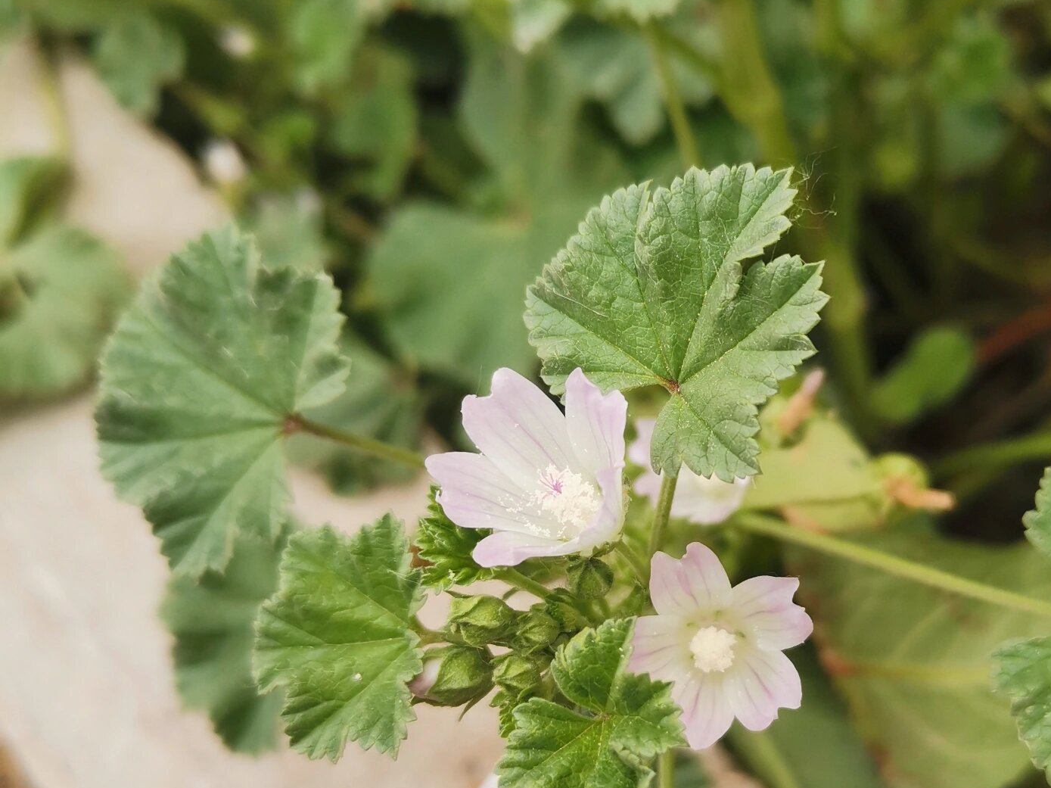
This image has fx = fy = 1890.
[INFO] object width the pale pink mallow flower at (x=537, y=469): 2.0cm
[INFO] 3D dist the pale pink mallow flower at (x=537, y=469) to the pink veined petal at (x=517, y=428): 0.5cm
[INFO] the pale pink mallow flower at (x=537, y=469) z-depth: 18.1cm
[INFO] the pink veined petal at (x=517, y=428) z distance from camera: 18.0cm
